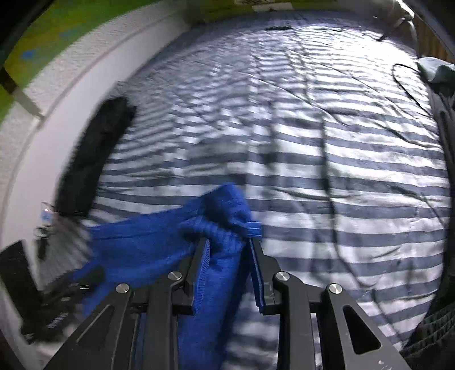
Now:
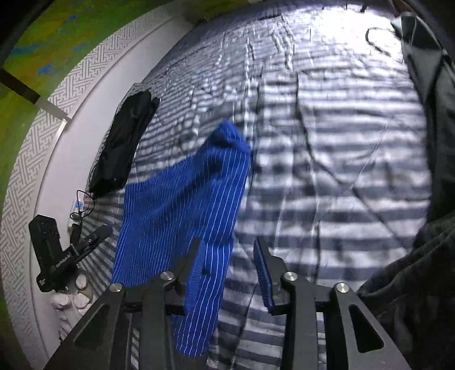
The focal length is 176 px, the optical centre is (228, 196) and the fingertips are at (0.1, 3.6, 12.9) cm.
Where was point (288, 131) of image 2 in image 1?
[309, 206]
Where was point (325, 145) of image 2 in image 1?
[354, 237]
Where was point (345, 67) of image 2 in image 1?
[379, 116]
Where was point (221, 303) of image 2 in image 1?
out of view
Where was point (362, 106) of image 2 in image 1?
[398, 179]
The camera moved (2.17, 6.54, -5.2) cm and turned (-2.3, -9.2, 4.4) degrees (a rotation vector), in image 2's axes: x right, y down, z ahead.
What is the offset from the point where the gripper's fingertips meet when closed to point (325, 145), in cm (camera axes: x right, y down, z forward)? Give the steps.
Match in image 1: (354, 237)
Lens distortion: too large to triangulate
Depth ≈ 14.1 cm
Right of the camera ≈ 9.1 cm
Down from the camera ≈ -4.7 cm
Offset = (right, down, depth) − fingertips = (9.1, -4.7, 14.1) − (0.1, 3.6, 12.9) = (9.0, -8.3, 1.2) cm
Between the fingers? no
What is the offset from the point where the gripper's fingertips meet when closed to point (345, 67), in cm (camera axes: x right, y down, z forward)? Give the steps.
Match in image 1: (379, 116)
Lens distortion: too large to triangulate
Depth ≈ 14.7 cm
Right of the camera ≈ 15.9 cm
Down from the camera ≈ -17.5 cm
Offset = (right, down, depth) − fingertips = (15.9, -17.5, 14.7) − (0.1, 3.6, 12.9) = (15.8, -21.1, 1.8) cm
Between the fingers? no
